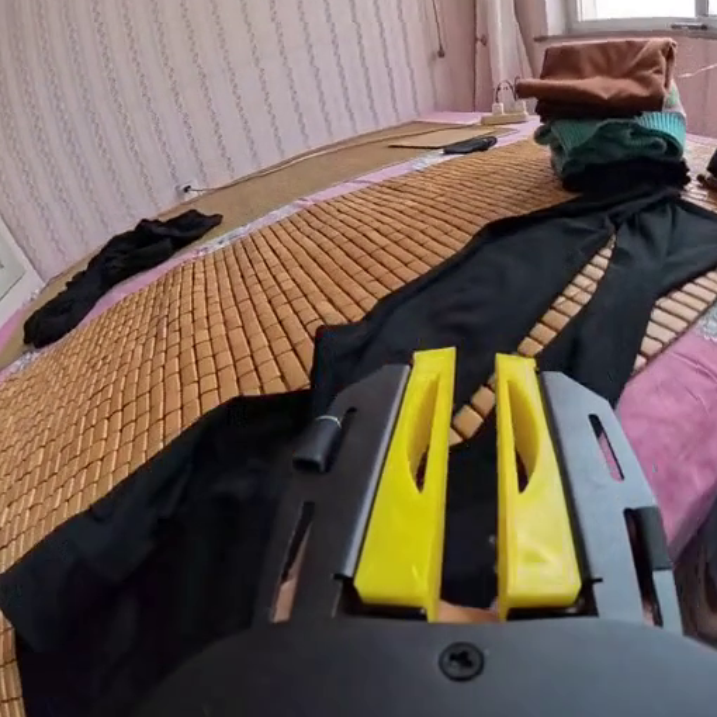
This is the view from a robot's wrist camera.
Camera-to-surface at x=456, y=131 range? Measure in feet.

5.6 ft

Please report the distance between the lens and the surface at x=698, y=436. Measure in feet.

0.9 ft

How far from the camera would you say the surface at x=637, y=120 is? Measure in feet.

1.9 ft

Please tell me the depth of the surface at x=294, y=128 as seen from the camera. Measure in feet.

7.6 ft

please estimate depth for the surface at x=457, y=162
Measure in feet.

4.0 ft

